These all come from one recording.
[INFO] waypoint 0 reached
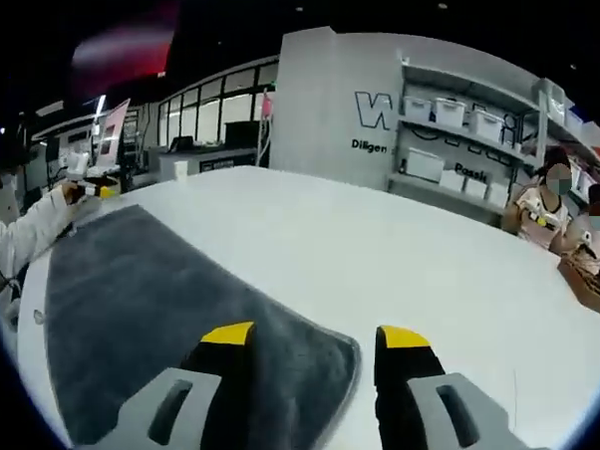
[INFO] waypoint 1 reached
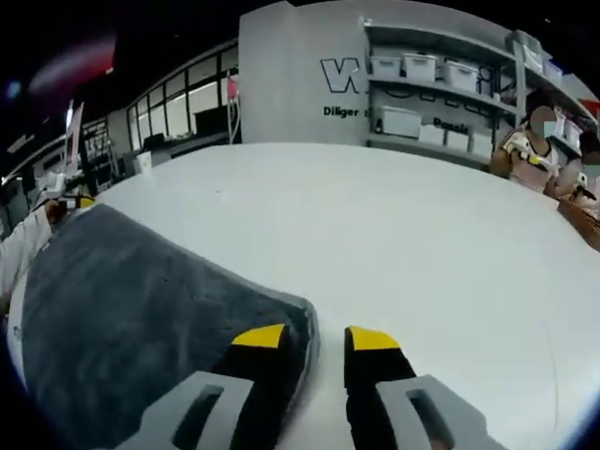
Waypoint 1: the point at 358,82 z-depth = 195cm
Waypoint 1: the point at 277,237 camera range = 23cm
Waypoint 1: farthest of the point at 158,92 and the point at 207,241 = the point at 158,92
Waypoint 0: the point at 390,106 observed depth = 204cm
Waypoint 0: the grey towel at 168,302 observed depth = 22cm
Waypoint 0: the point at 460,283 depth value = 29cm
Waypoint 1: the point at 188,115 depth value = 379cm
